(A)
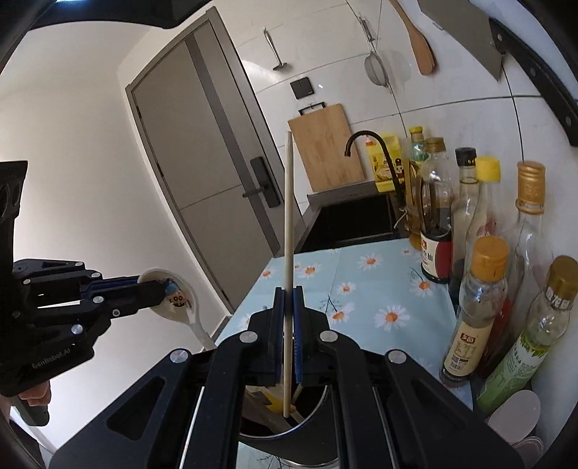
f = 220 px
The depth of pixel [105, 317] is 9 centimeters.
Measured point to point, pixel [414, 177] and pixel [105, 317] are 50 centimeters apart.
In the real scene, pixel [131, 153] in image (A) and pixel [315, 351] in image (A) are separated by 172 centimeters, point to point.
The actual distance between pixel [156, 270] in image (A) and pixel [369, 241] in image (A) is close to 94 centimeters.
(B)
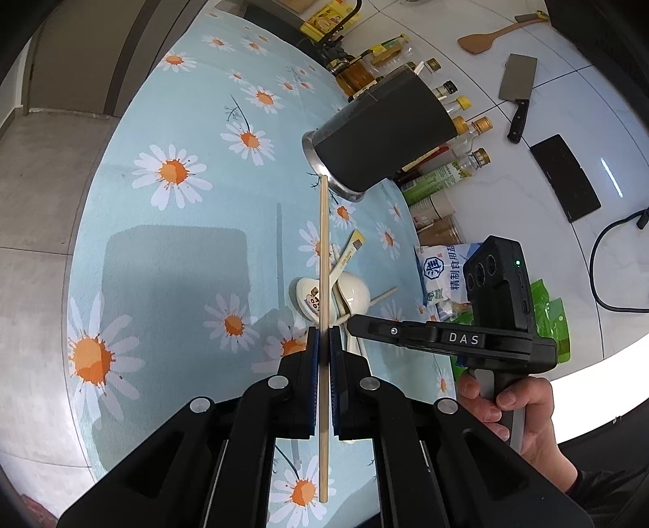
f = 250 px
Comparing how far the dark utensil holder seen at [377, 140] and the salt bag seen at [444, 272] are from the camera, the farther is the salt bag.
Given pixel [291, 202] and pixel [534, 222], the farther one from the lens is pixel [534, 222].
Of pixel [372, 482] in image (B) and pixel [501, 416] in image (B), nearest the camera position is pixel [501, 416] in image (B).
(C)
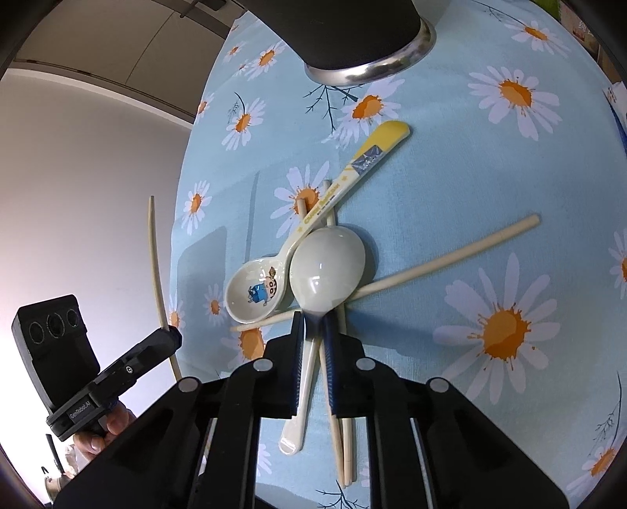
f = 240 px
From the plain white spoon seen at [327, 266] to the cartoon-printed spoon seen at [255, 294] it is 6 centimeters.
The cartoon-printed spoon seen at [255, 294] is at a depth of 16 centimeters.
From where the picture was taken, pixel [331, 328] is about 11 centimeters away.
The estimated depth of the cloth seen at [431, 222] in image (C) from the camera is 11 centimeters.
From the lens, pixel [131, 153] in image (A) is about 121 centimeters away.
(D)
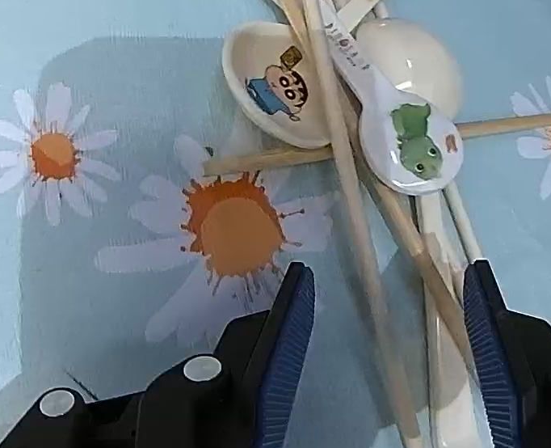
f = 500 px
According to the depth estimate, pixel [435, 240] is 15 centimeters from the camera.
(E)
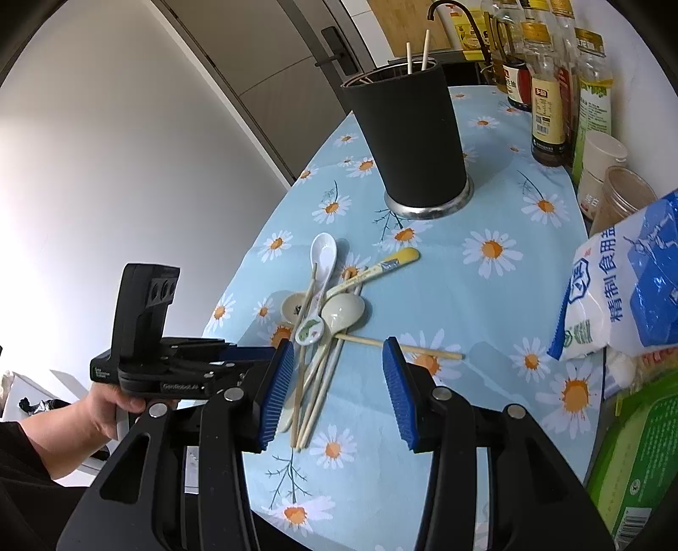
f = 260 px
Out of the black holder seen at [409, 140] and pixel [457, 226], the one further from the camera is pixel [457, 226].
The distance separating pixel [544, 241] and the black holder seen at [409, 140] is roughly 17 centimeters.
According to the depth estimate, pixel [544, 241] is 20 centimeters from the camera.
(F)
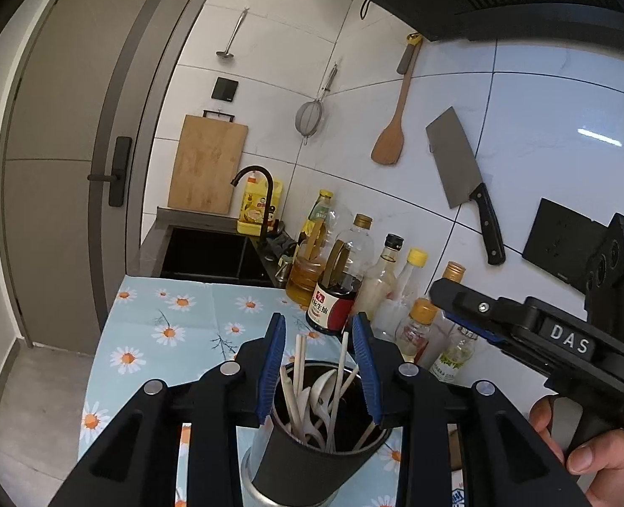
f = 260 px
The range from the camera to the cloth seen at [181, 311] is 47 centimeters.
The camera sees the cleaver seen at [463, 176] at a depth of 36 centimeters.
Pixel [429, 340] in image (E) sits 21 centimeters from the camera.
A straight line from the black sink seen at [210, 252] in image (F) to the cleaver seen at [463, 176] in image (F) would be 90 centimeters long.
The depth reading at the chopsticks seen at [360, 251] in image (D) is 14 centimeters.
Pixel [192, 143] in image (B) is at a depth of 17 centimeters.
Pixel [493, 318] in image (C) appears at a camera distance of 8 centimeters.
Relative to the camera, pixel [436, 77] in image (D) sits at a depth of 16 centimeters.
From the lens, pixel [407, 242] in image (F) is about 48 centimeters away.
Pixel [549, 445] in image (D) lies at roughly 6 centimeters from the camera.
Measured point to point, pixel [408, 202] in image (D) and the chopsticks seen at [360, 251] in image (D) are 3 centimeters apart.
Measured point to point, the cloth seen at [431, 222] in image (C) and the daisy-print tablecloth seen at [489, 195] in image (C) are 3 centimeters apart.
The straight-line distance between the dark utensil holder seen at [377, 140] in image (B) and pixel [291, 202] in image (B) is 12 centimeters.
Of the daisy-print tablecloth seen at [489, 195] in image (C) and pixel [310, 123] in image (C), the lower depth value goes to the daisy-print tablecloth seen at [489, 195] in image (C).
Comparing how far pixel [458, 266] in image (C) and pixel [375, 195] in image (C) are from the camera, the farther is pixel [375, 195] in image (C).
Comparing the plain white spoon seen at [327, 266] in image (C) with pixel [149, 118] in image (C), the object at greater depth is pixel [149, 118] in image (C).
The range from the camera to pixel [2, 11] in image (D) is 12 centimeters.
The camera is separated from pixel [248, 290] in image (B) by 16 centimeters.
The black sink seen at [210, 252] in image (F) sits 97 centimeters from the camera.
